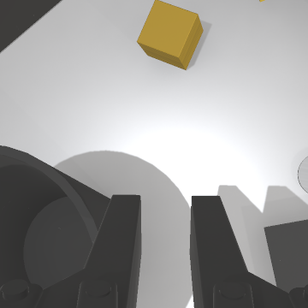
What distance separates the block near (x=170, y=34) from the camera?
208 millimetres.
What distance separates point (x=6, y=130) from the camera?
247 millimetres.
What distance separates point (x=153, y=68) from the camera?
231 millimetres.
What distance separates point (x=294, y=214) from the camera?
209 millimetres.
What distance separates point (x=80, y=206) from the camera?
141 millimetres.
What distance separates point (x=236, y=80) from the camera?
221 millimetres.
